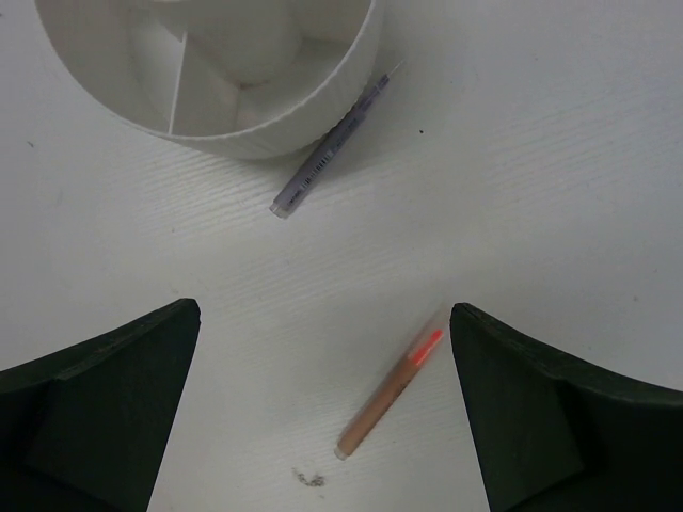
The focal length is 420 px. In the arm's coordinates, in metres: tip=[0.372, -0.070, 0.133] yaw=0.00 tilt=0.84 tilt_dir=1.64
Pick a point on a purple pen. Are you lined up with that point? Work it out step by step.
Purple pen: at (300, 186)
Where the gripper would land, going straight down: (342, 280)
Gap right in the image: about -0.026 m
Gap up in the image: about 0.059 m
Image right, in the arm's axes = (cos(yaw), sin(yaw)) = (cos(0.00), sin(0.00)) = (1.000, 0.000)
Image up, in the arm's axes = (-sin(yaw), cos(yaw)) = (0.000, 1.000)
Move = gap right * image right + gap up * image up = -0.026 * (1.000, 0.000) + 0.059 * (0.000, 1.000) = (-0.026, 0.059) m
Goal = tip + move = (0.372, -0.070) + (-0.026, 0.059) = (0.346, -0.011) m
Distance to move = sqrt((-0.026)^2 + 0.059^2) = 0.064 m
Lined up (within 0.02 m)? 0.064 >= 0.02, so no
